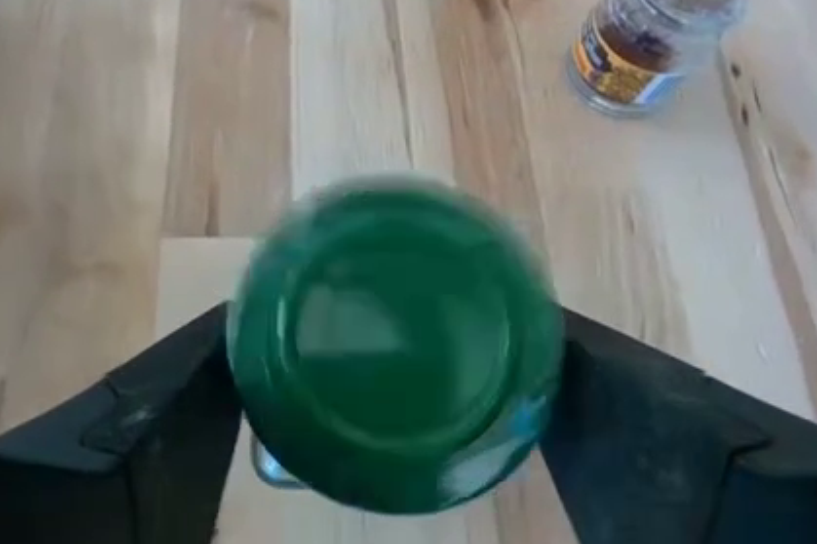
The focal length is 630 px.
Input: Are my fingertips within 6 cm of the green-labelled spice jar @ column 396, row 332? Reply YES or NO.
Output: YES
